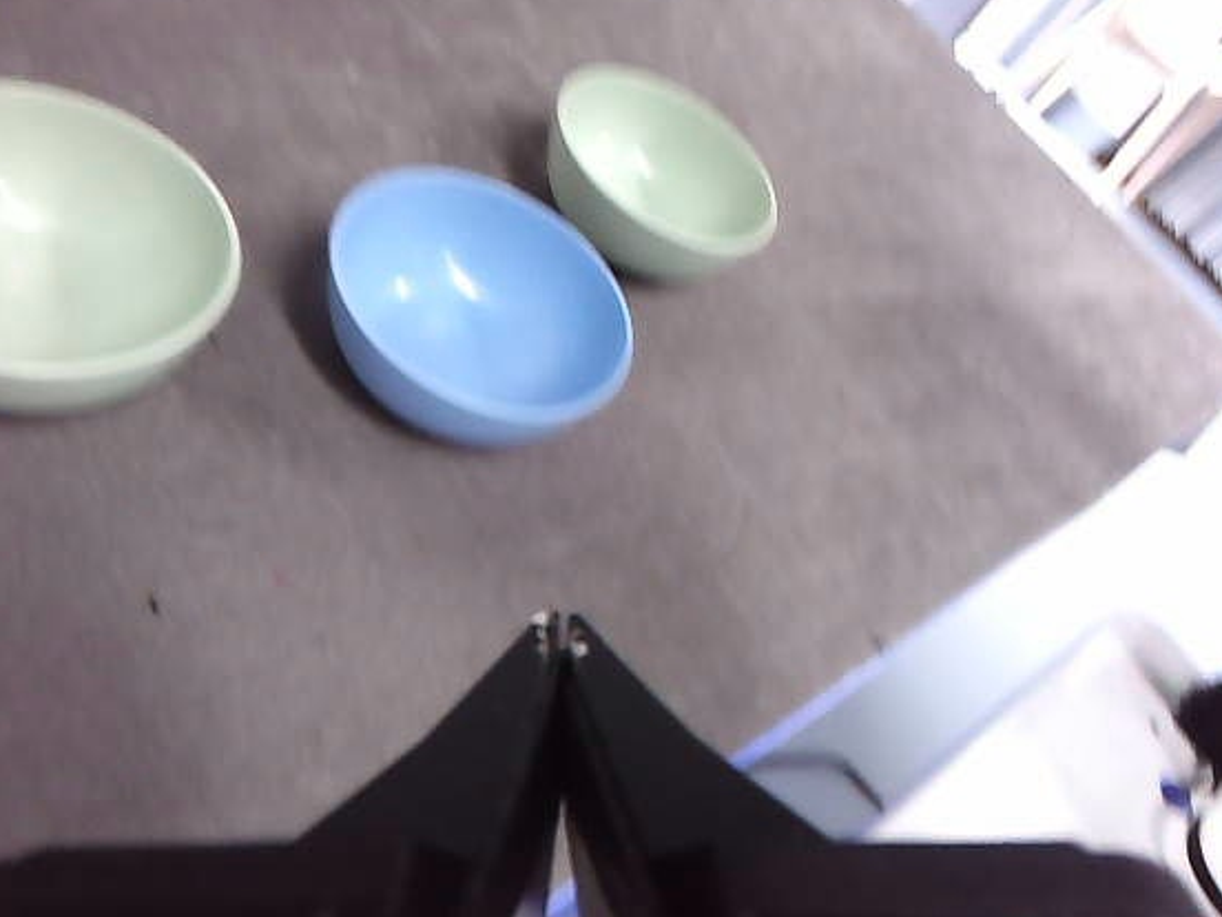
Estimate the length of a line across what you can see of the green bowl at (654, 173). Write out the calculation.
Real span ~ 13.3 cm
Opposite edges: (562, 84), (736, 258)
Span in the image = sqrt((736 - 562)**2 + (258 - 84)**2) = 246 px
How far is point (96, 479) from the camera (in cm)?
36.2
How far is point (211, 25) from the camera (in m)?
0.53
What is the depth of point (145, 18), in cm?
51.2
